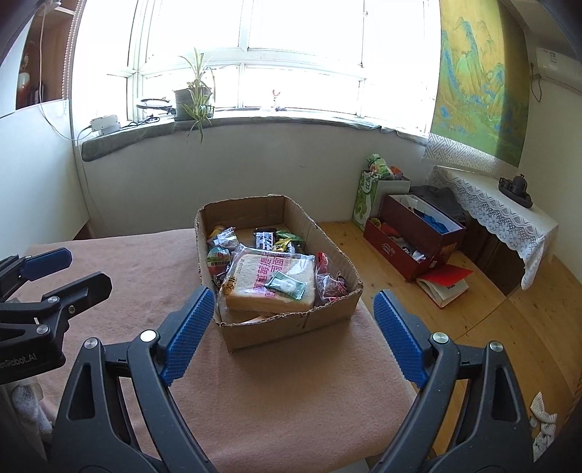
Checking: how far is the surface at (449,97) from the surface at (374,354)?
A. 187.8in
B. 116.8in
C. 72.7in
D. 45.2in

D.

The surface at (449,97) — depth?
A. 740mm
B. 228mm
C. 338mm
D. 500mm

A.

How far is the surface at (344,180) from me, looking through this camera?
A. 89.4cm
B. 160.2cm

A.

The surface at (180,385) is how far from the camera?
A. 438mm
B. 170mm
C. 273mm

B.

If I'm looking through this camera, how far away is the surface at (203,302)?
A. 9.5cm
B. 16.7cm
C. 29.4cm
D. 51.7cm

A.

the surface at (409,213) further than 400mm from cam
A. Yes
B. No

A.

